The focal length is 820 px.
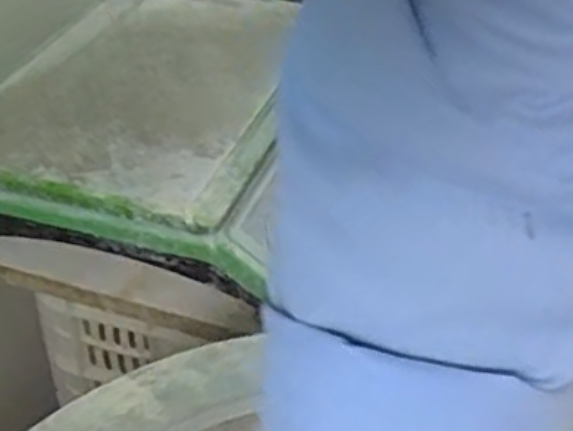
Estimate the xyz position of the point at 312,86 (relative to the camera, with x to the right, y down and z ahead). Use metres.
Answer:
(0.007, -0.037, 0.232)

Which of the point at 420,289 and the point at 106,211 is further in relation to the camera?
the point at 106,211

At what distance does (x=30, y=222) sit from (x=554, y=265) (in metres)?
0.464

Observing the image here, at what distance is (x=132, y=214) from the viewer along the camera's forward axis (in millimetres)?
547

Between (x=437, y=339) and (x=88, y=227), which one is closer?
(x=437, y=339)

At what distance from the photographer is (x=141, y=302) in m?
0.632

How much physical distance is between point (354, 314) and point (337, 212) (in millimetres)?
28

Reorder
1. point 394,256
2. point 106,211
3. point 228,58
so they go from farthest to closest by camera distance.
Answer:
point 228,58, point 106,211, point 394,256

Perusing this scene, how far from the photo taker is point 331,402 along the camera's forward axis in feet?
0.752

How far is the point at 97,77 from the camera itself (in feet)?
2.192

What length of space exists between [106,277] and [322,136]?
1.458 feet

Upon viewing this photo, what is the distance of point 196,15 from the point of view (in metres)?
0.778

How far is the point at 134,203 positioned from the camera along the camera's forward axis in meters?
0.549

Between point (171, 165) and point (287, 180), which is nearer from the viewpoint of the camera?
point (287, 180)

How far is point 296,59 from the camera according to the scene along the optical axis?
0.780 feet

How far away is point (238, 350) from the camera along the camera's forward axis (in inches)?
16.34

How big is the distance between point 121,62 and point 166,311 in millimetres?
216

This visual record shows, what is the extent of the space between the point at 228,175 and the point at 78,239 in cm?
12.0

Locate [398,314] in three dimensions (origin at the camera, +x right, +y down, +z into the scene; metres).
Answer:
(0.031, 0.027, 0.224)

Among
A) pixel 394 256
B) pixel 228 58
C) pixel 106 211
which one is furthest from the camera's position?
pixel 228 58

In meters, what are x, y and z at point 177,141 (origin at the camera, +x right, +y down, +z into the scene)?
(-0.079, -0.054, 0.602)

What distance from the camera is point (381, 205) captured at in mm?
219

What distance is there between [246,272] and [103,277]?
0.138 m
